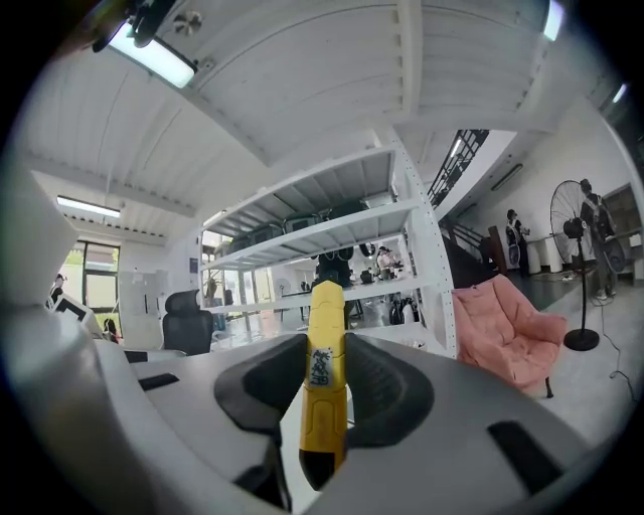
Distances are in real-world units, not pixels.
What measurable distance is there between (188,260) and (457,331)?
20.862ft

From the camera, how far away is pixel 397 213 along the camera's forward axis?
0.871m

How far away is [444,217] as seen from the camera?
16.532 feet

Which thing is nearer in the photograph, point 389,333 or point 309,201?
point 389,333

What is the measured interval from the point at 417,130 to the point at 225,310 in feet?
9.953

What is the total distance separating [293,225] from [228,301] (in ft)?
18.982

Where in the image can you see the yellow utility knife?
(325, 372)

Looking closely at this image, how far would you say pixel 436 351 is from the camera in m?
0.707

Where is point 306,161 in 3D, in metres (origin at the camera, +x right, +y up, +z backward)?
(-0.242, 1.367, -1.885)

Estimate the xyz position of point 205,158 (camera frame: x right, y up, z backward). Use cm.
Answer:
(-169.6, 146.9, -162.6)

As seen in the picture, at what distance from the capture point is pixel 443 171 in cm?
435.4

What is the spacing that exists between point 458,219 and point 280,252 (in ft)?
21.590

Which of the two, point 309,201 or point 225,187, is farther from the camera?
point 225,187

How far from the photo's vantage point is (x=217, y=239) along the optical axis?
546.1 centimetres

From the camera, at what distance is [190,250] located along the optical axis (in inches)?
164.77

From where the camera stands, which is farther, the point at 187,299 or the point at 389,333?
the point at 389,333

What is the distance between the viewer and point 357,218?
89.9 cm

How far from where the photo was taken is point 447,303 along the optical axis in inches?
26.96
